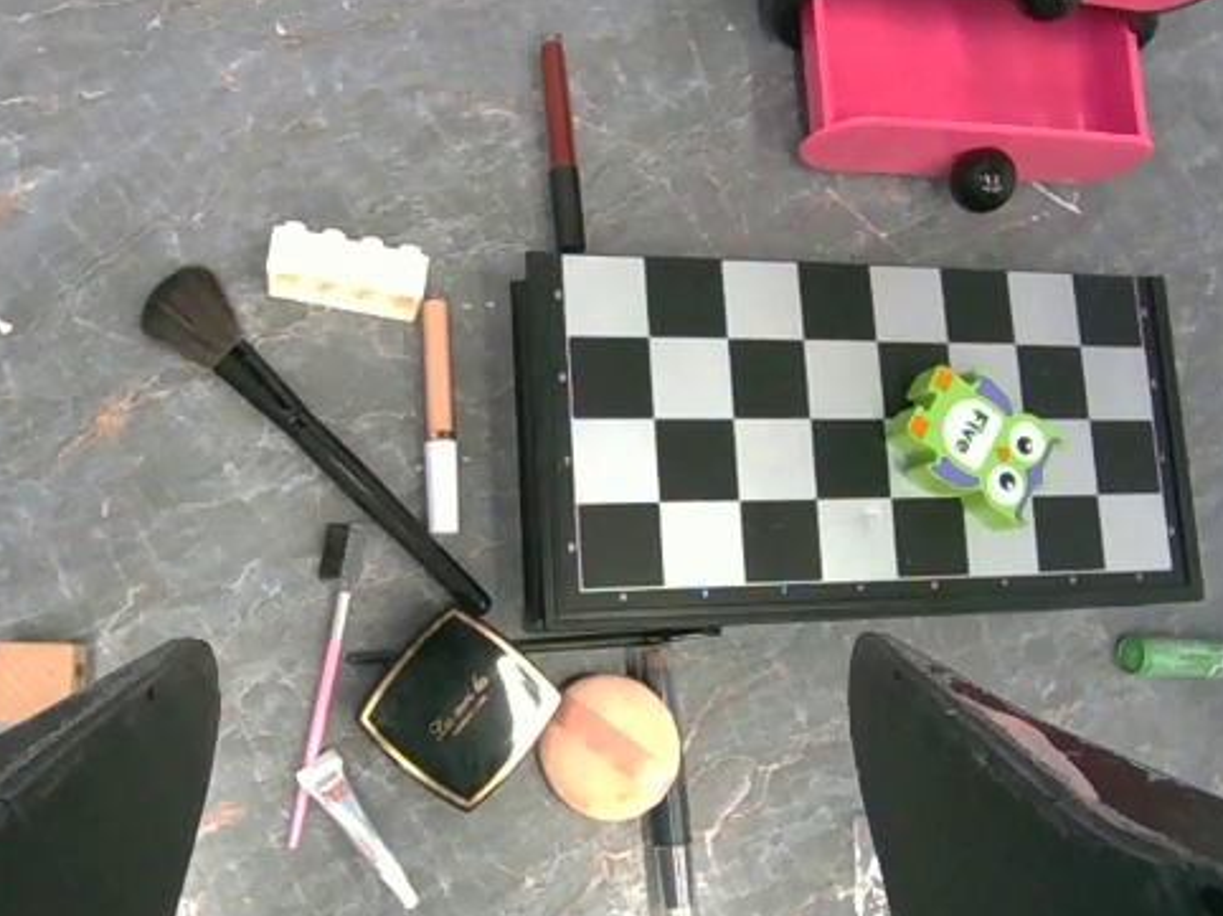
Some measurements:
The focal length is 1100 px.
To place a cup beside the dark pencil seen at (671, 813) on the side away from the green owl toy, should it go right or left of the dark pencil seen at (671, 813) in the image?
left
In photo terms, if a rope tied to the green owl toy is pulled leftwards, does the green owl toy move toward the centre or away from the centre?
toward the centre
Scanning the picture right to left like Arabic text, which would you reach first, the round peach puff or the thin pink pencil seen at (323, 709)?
the round peach puff
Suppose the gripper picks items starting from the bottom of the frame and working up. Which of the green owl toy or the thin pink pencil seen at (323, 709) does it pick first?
the thin pink pencil
